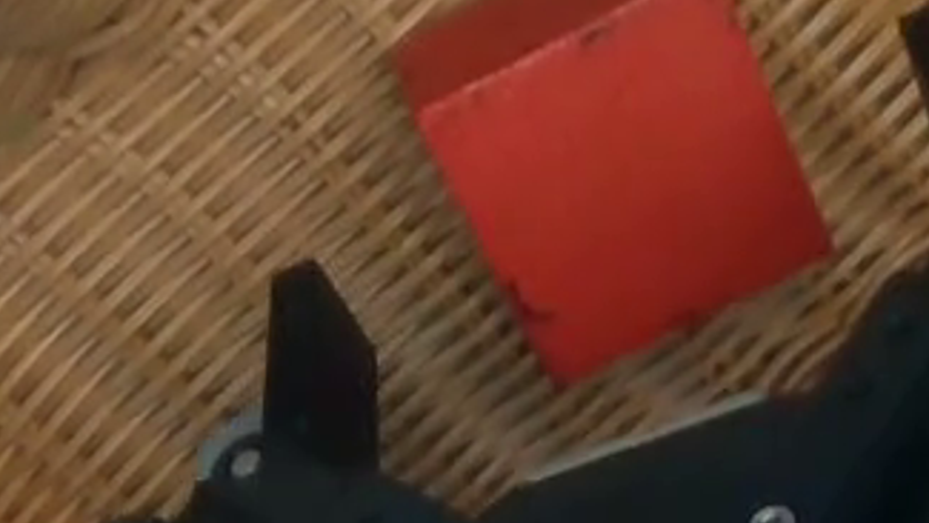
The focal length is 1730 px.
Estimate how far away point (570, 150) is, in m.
0.260
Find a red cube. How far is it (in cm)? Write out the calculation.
Location: (595, 115)
Edges: (469, 216), (762, 74)
Size in pixels = √((762 − 469)² + (216 − 74)²) = 326 px
True size ≈ 4.8 cm
Distance = focal length × true size ÷ size in pixels = 1730 × 4.8 ÷ 326 = 25.5 cm
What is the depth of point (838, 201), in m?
0.321
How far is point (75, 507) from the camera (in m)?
0.331
